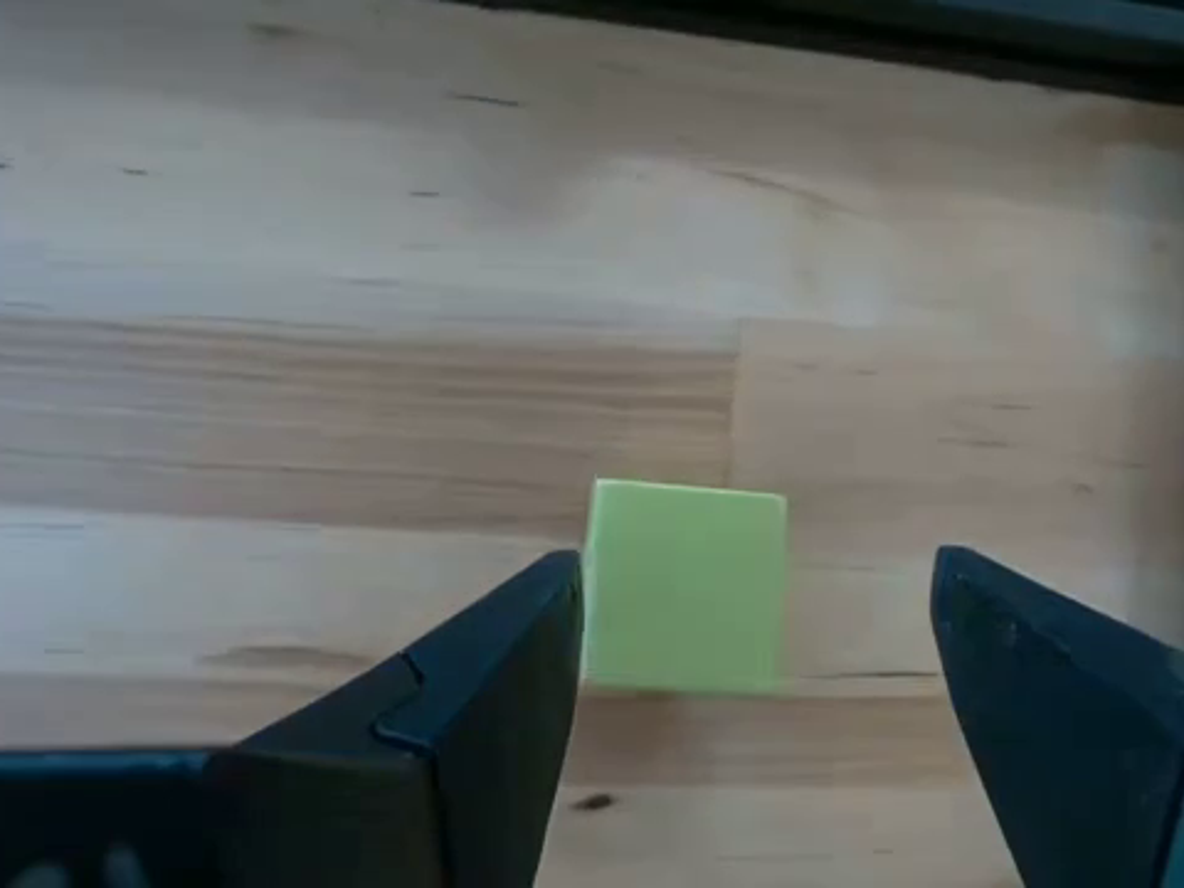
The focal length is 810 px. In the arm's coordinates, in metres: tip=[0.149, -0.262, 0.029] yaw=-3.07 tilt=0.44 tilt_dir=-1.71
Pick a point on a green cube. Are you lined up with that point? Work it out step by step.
Green cube: at (686, 585)
Going straight down, the gripper lands at: (755, 574)
Gap right in the picture: about -0.010 m
Gap up in the picture: about -0.002 m
Picture right, in the arm's axes = (cos(yaw), sin(yaw)) = (cos(-3.07), sin(-3.07)) = (-0.997, -0.072)
Picture up, in the arm's axes = (-sin(yaw), cos(yaw)) = (0.072, -0.997)
Move = gap right * picture right + gap up * picture up = -0.010 * (-0.997, -0.072) + (-0.002) * (0.072, -0.997) = (0.010, 0.003) m
New position = tip + move = (0.149, -0.262) + (0.010, 0.003) = (0.159, -0.259) m
Distance to move = sqrt(0.010^2 + 0.003^2) = 0.010 m
Lined up (within 0.02 m)? 0.010 < 0.02, so yes
